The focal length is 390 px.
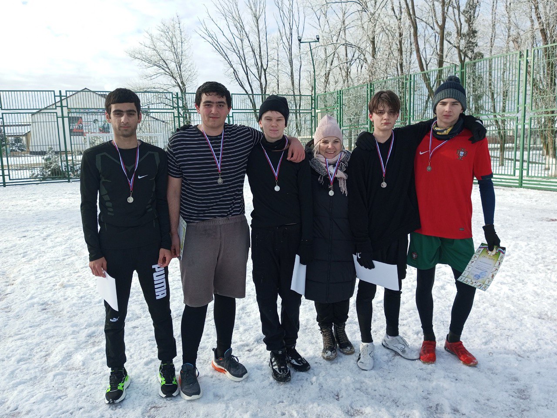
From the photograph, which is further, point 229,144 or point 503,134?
point 503,134

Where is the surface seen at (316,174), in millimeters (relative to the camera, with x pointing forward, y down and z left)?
(2949, -260, -283)

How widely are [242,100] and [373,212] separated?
18.4m

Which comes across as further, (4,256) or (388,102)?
(4,256)

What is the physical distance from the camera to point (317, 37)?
19547 mm

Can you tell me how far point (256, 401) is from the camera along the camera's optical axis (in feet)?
8.49

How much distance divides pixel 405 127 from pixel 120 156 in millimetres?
2152

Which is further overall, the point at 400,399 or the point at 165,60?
the point at 165,60

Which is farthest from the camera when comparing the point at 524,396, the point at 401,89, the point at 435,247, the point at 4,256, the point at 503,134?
the point at 401,89

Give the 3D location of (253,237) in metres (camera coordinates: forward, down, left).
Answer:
(2.89, 0.21, 0.19)

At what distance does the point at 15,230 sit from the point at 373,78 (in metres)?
20.9

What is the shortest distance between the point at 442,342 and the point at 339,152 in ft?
5.90

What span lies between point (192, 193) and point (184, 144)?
1.11 feet

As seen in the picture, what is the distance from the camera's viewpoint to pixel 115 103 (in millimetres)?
2570

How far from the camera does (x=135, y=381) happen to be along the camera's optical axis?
9.21 ft

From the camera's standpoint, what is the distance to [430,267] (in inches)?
119

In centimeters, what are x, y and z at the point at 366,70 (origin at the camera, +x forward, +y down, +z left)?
(2422, -856, -544)

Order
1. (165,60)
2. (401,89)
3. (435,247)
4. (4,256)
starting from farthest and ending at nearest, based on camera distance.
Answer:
(165,60)
(401,89)
(4,256)
(435,247)

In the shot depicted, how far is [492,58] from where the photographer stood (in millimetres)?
11742

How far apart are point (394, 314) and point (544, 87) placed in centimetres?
1120

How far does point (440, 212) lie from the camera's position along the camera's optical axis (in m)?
2.91

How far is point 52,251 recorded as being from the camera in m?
6.18

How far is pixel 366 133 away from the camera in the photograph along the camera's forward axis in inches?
119
